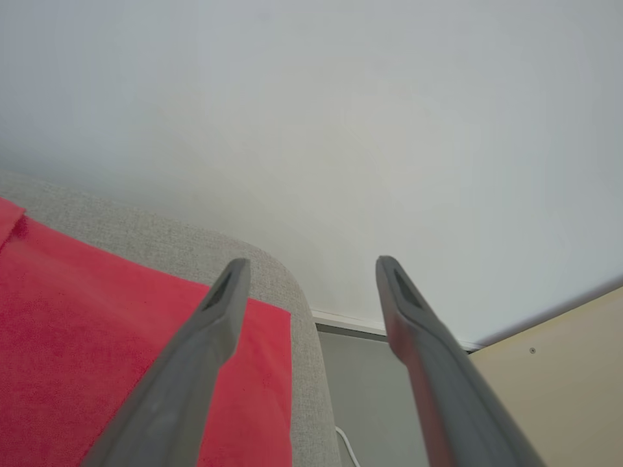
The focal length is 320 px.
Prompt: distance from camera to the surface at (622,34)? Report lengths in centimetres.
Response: approx. 29.0 cm

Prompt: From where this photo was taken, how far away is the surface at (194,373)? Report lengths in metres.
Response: approx. 0.068 m

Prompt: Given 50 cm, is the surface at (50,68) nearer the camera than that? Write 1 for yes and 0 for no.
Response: 1

